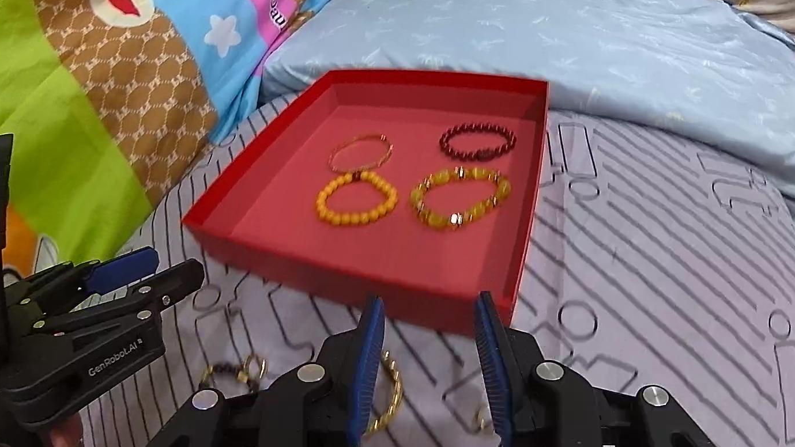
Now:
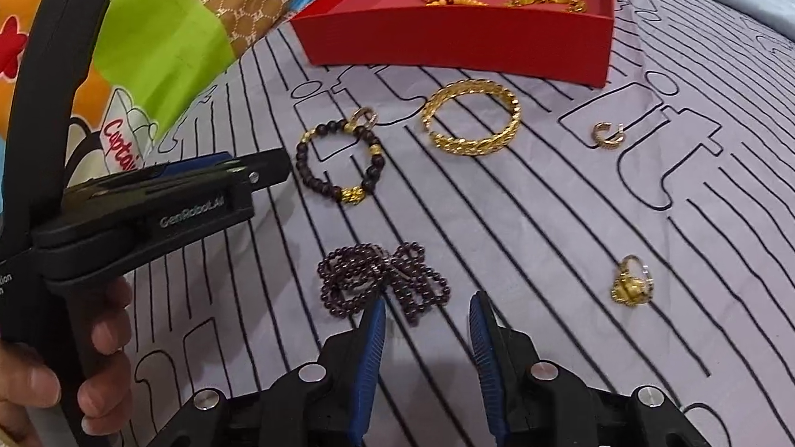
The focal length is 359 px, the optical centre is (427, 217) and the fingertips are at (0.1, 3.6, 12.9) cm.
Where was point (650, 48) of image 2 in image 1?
[575, 256]
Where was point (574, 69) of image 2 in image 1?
[468, 330]
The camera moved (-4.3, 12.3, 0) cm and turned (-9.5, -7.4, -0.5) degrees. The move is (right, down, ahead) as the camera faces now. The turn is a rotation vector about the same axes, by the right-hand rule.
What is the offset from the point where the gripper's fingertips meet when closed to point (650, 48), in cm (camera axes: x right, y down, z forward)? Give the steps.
Same point in image 1: (575, 256)
Lens distortion: too large to triangulate
Depth ≈ 21.8 cm
Right of the camera ≈ 17.5 cm
Down from the camera ≈ -13.3 cm
From the fingertips = (right, down, depth) - fingertips = (17.5, -13.3, 21.8) - (0.1, 3.6, 12.9) = (17.4, -16.9, 8.9) cm
Between the fingers? no
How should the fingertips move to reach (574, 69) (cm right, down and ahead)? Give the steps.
Same point in image 1: (468, 330)
Lens distortion: too large to triangulate
Depth ≈ 19.6 cm
Right of the camera ≈ 9.2 cm
Down from the camera ≈ -9.3 cm
From the fingertips = (right, down, depth) - fingertips = (9.2, -9.3, 19.6) - (0.1, 3.6, 12.9) = (9.1, -12.9, 6.7) cm
Between the fingers? no
